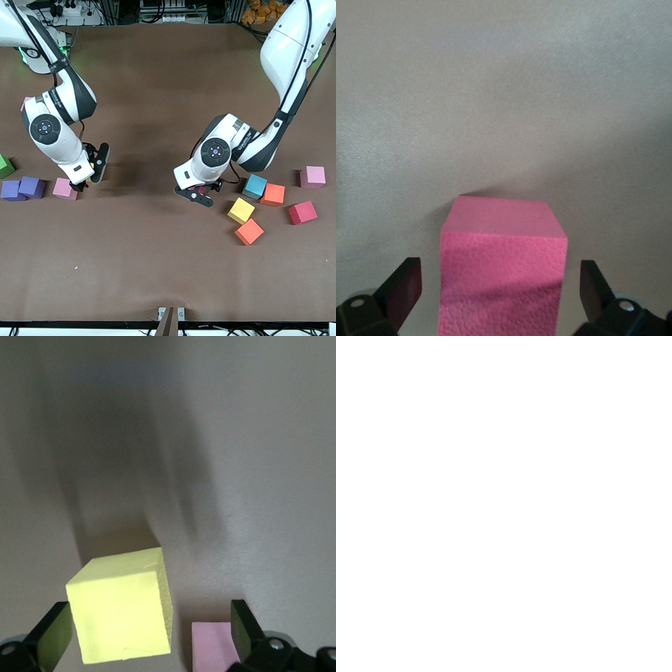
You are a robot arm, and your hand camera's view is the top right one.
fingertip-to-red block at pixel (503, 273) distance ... 3.8 cm
